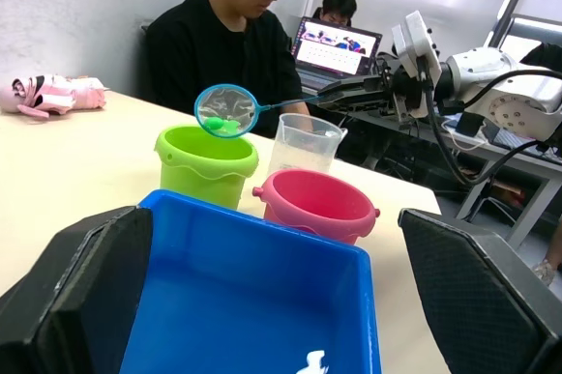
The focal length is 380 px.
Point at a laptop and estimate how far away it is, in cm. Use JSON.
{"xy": [332, 53], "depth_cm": 140.5}
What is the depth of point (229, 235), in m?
0.322
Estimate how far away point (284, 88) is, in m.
1.064
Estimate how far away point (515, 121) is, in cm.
37.7
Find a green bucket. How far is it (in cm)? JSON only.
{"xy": [205, 167], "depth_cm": 37.4}
